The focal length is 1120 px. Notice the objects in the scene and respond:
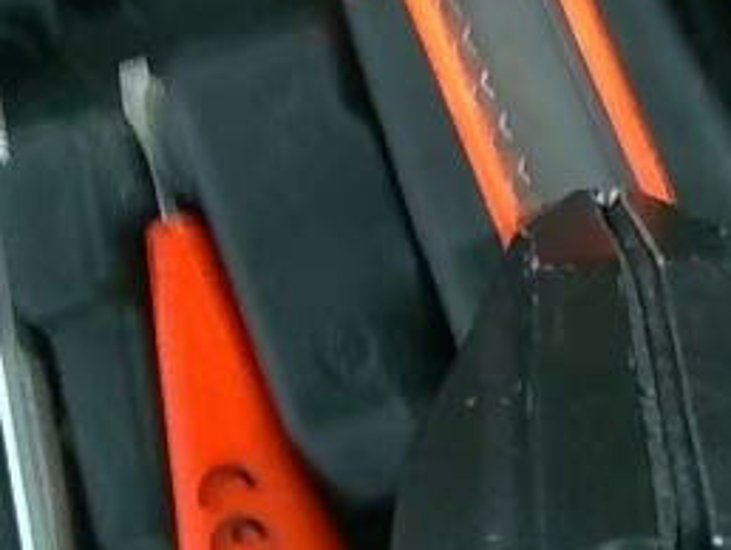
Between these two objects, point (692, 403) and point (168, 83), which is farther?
point (168, 83)

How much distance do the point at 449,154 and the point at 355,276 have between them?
1.5 centimetres

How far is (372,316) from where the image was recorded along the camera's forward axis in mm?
111

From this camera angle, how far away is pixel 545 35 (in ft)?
0.351

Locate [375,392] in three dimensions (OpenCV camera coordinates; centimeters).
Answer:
(0.1, 1.1, 10.9)

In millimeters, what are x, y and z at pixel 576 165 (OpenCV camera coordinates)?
(20, -10, 104)

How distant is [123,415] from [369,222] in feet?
0.102

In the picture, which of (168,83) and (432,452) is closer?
(432,452)

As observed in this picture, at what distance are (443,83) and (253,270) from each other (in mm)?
27

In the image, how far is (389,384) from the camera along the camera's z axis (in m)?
0.109

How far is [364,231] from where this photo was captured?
0.370ft

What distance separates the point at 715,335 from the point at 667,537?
0.018 metres

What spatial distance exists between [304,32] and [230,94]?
0.034 feet

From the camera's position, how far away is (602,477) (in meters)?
0.061

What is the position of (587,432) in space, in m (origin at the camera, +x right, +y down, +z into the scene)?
(0.013, 0.009, 0.064)

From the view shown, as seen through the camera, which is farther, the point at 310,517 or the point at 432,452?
the point at 310,517

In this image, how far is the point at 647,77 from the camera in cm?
10.2

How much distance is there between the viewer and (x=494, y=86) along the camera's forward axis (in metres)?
0.108

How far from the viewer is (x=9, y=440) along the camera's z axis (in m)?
0.119

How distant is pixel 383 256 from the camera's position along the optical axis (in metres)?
0.112
